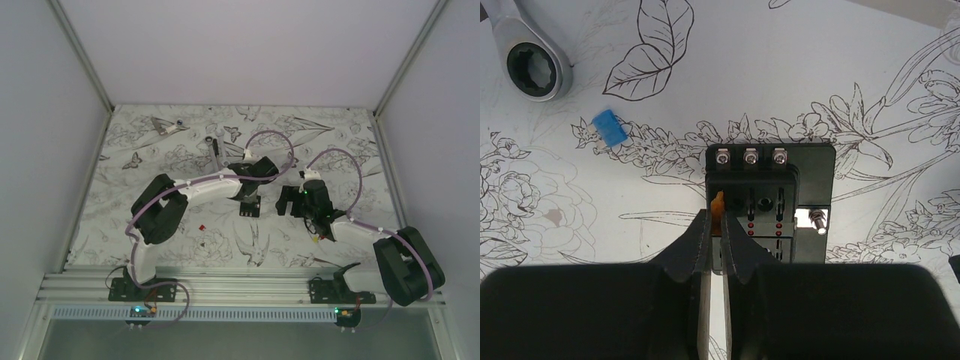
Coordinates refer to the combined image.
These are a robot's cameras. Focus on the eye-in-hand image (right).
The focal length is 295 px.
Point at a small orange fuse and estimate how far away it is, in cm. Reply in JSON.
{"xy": [719, 205], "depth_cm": 14.8}
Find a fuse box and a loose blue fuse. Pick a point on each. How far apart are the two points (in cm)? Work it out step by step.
Fuse box: at (769, 196), depth ≈ 15.2 cm
Loose blue fuse: at (609, 127), depth ≈ 16.5 cm
Gap in the image plane ≈ 9.6 cm
Depth gap = 16.5 - 15.2 = 1.3 cm
Straight-line distance = √(gap in the image plane² + depth gap²) = √(9.6² + 1.3²) = 9.7 cm
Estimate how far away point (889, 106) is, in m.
0.150
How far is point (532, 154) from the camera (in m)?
0.179
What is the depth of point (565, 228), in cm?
19.6
